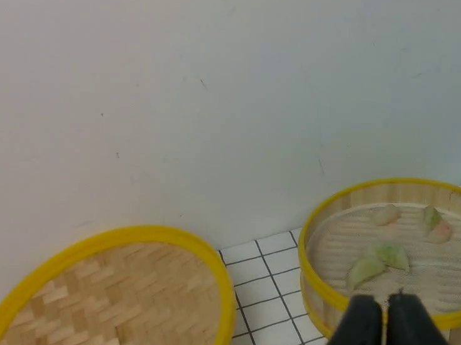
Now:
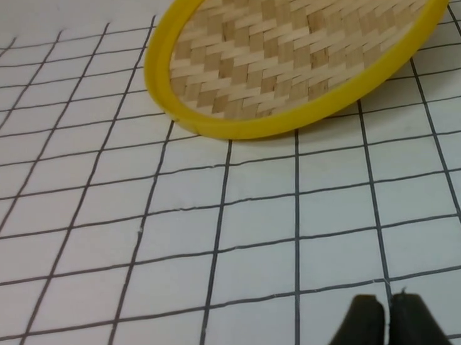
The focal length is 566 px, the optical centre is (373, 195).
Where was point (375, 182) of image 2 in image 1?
out of view
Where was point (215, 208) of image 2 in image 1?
out of view
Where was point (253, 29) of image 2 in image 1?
[66, 343]
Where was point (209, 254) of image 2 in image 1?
out of view
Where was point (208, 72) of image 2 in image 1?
out of view
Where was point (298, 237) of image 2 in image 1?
out of view
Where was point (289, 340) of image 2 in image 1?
out of view
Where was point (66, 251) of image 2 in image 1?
out of view
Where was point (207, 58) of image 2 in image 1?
out of view
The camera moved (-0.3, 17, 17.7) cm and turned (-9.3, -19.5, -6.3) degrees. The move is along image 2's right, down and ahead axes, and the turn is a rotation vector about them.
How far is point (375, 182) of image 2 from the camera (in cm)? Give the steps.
Same point in image 1: out of view, so can't triangulate
Depth ≈ 35.5 cm
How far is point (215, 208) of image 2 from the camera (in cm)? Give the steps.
Same point in image 1: out of view, so can't triangulate
Depth ≈ 35.3 cm
